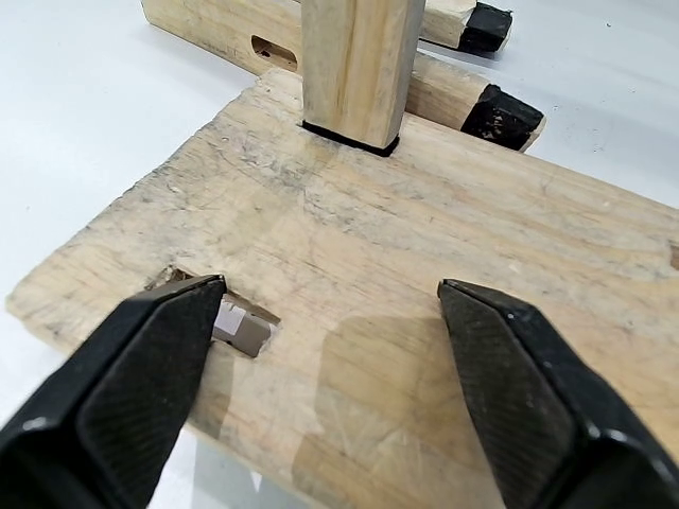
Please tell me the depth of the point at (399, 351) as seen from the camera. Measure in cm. Around 9.1 cm.
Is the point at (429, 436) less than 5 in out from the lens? Yes.
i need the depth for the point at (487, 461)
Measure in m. Around 0.077 m.
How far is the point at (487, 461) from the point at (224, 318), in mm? Around 78 mm.
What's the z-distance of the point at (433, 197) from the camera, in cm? Around 12.0 cm.
